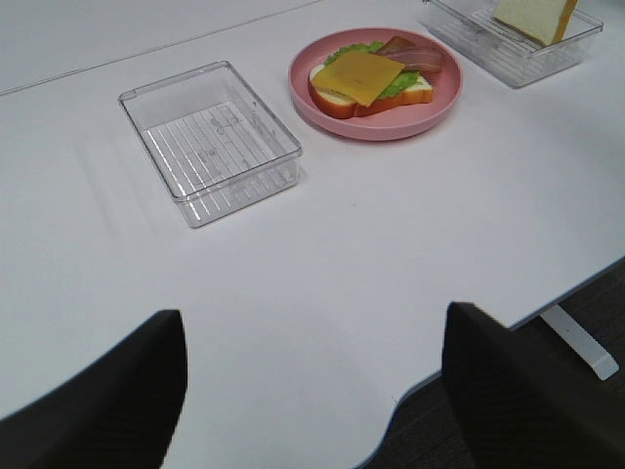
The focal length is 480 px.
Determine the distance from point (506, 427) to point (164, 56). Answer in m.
0.687 m
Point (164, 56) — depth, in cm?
67.8 cm
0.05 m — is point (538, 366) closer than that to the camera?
No
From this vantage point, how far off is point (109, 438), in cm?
7.9 cm
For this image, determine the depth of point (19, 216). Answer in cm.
48.6 cm
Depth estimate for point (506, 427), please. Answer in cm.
8.9 cm
